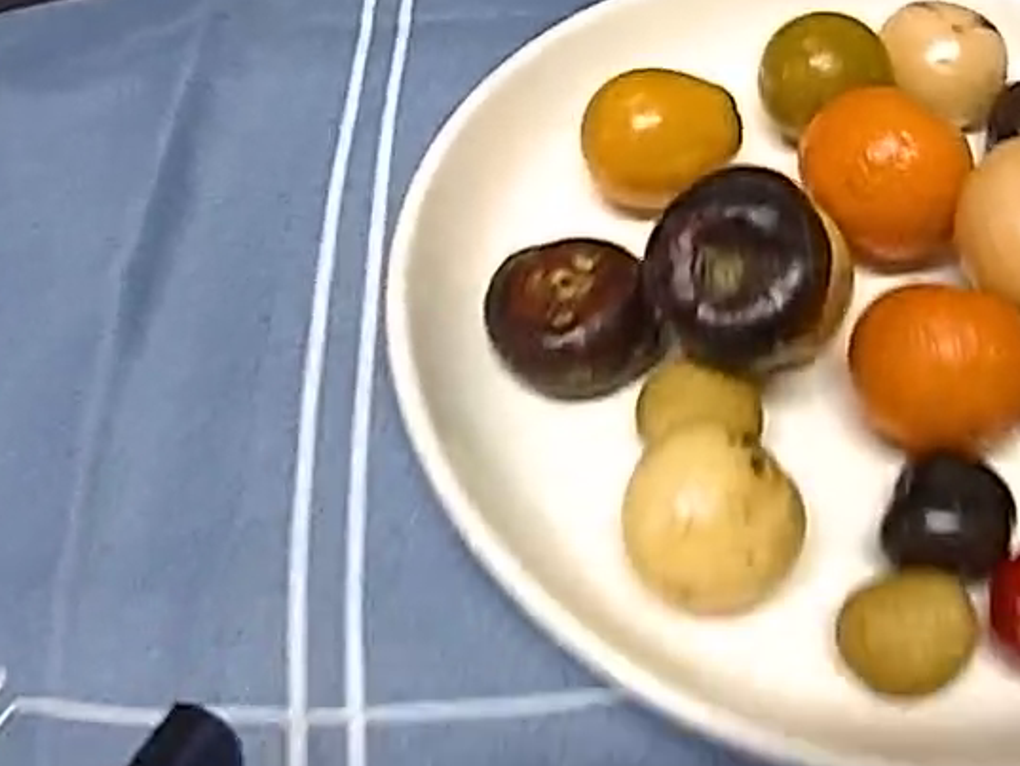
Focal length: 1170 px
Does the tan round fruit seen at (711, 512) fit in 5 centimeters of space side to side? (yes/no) yes
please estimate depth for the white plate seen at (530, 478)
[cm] 26.2 centimeters
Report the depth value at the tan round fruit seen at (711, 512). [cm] 22.7 centimeters
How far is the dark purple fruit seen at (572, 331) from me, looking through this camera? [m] 0.267 meters
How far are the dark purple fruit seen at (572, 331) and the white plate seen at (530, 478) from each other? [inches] 1.4 inches
